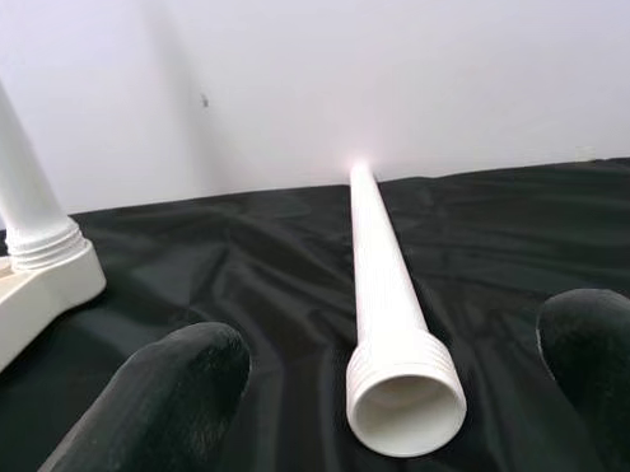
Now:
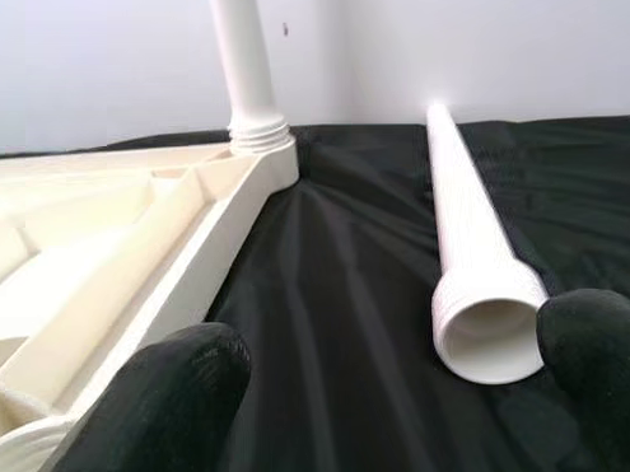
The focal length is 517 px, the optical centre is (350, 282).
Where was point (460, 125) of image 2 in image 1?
[382, 183]
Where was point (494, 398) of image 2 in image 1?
[408, 471]
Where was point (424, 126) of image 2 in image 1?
[348, 187]
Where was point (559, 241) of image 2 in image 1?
[472, 297]
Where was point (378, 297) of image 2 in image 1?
[297, 371]
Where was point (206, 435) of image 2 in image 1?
on the gripper
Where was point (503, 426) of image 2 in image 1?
out of view
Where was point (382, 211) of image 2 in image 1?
[305, 278]
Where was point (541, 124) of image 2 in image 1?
[457, 179]
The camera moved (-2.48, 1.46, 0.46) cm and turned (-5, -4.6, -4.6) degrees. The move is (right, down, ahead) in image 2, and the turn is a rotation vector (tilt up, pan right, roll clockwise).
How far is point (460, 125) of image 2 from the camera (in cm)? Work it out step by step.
Same point in image 1: (382, 183)
Lens distortion: small
With the camera's turn undone = (382, 183) rotated by (5, 4.6, 4.6) degrees = (435, 139)
Parallax in x = 435 − 460 = -25 px
Pixels from centre = 435 − 350 = 85 px
Depth = (focal length × move right − pixels from centre × move ahead) / parallax = (517 × (-2.48) − 85 × 0.46) / (-25) = (-1282.16 − 39.1) / (-25) = -1321.26 / (-25) = 52.9 cm
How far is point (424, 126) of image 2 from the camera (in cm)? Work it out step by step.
Same point in image 1: (348, 187)
Lens distortion: small
With the camera's turn undone = (348, 187) rotated by (5, 4.6, 4.6) degrees = (400, 141)
Parallax in x = 400 − 424 = -24 px
Pixels from centre = 400 − 350 = 50 px
Depth = (focal length × move right − pixels from centre × move ahead) / parallax = (517 × (-2.48) − 50 × 0.46) / (-24) = (-1282.16 − 23) / (-24) = -1305.16 / (-24) = 54.4 cm
